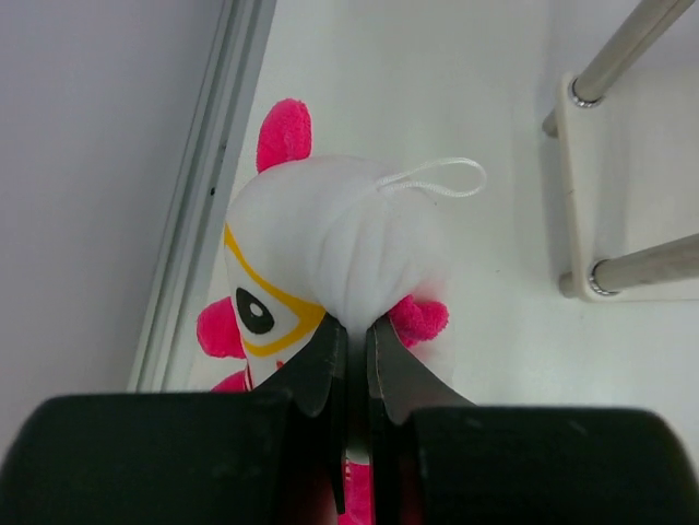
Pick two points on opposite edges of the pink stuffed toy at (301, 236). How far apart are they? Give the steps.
True size ≈ 7.6 cm
Endpoints: (226, 255), (432, 205)
Apparent size = √((432 − 226)² + (255 − 205)²) = 212 px
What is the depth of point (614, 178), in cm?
34.6
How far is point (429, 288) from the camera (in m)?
0.140
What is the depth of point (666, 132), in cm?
35.1
